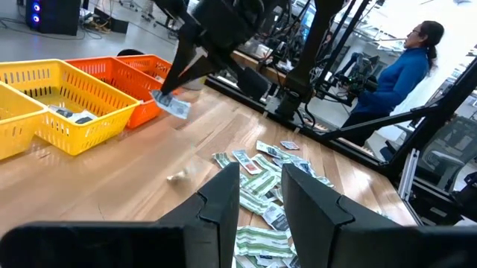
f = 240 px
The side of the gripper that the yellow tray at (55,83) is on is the left.
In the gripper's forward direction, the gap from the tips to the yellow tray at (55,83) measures 28 centimeters.
